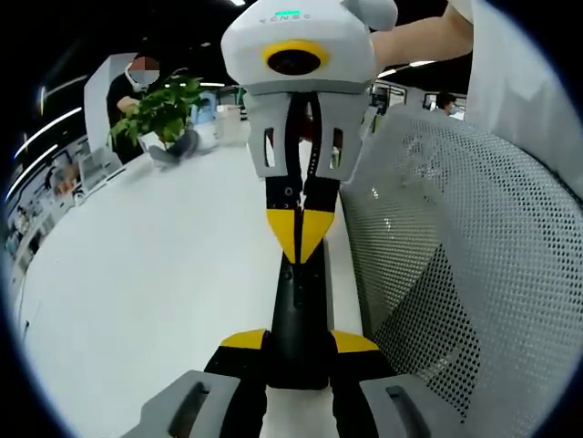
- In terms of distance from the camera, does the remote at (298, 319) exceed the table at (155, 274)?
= No
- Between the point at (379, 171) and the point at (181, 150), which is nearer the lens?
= point at (379, 171)
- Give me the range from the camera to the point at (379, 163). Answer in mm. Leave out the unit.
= 211
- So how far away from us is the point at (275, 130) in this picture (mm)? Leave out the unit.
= 108
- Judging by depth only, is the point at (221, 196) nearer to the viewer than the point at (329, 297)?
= No
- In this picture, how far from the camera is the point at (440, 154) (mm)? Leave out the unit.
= 128
